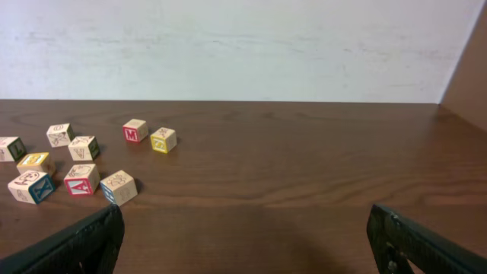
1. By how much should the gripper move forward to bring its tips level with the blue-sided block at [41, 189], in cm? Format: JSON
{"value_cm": 18.2}
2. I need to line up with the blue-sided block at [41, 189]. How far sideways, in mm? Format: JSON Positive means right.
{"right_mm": -257}
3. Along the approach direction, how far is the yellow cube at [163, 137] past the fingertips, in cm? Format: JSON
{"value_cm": 29.6}
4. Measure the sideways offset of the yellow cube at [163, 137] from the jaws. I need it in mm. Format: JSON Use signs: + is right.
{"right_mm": -131}
